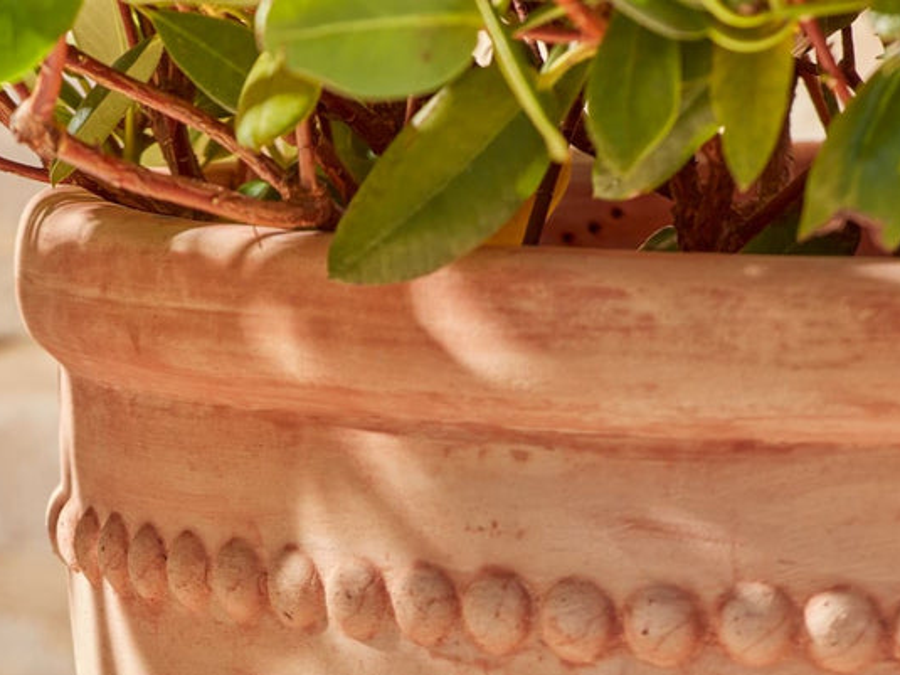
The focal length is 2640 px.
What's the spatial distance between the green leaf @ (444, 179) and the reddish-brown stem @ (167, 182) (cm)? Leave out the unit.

12.7

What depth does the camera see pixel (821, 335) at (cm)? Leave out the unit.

91.1

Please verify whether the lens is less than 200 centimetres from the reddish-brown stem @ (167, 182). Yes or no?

yes

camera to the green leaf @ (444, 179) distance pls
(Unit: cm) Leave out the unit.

91.3

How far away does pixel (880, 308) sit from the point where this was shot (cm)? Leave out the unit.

90.8

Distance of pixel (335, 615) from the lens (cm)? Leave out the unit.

99.6

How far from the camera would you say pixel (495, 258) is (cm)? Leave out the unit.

94.1

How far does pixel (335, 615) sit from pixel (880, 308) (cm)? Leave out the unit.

23.3

